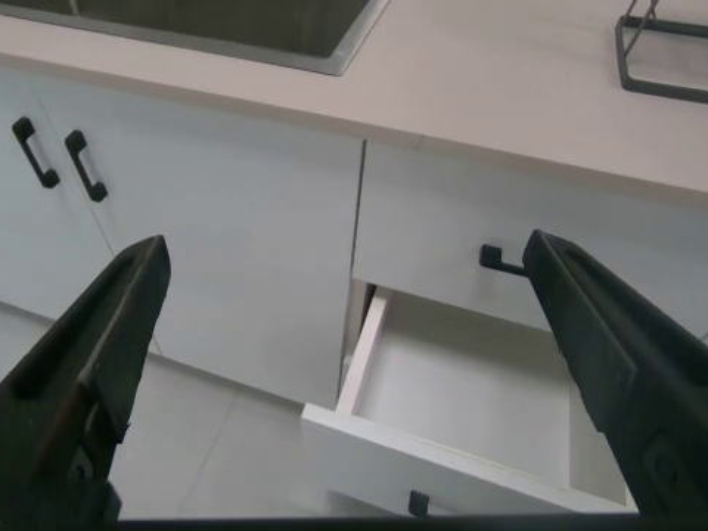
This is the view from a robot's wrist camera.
Verify: the open white drawer seen at x=471, y=406 has smaller depth from the camera than the point at x=111, y=143. no
Find the distance between the point at x=427, y=160 and the camera. Measure in cm. About 41.7 cm.
From this vantage point, how far off is the point at x=359, y=359 in cm? Somewhere near 60.2 cm.
Given the point at x=313, y=24 and the point at x=444, y=118, return the one farther from the camera. The point at x=313, y=24 is further away.
Give me the range from the camera to the point at x=56, y=219. Measure in cm. Maybe 64.9 cm.
Let me know the depth of the point at x=257, y=487. Measure in cm. Depth: 87.1 cm.
